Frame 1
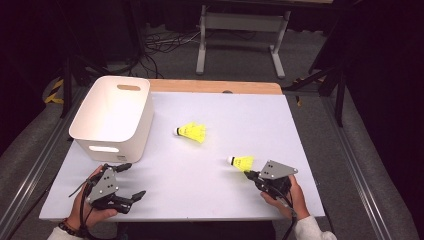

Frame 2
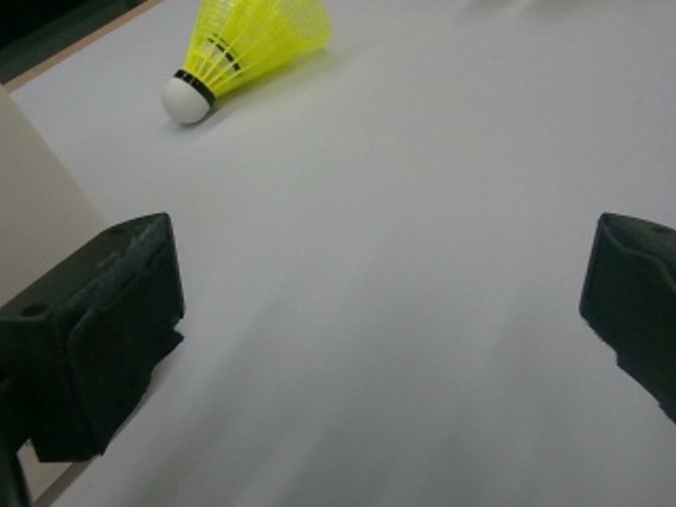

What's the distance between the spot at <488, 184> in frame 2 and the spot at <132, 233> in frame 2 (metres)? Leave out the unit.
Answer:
0.145
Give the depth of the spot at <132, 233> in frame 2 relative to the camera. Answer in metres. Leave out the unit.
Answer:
0.088
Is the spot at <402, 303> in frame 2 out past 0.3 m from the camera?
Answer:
Nope.
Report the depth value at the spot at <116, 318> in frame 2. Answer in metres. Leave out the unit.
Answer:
0.078
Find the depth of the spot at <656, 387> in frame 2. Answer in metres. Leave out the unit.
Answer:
0.074
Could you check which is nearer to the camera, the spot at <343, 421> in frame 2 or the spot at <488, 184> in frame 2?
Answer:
spot at <343, 421> in frame 2
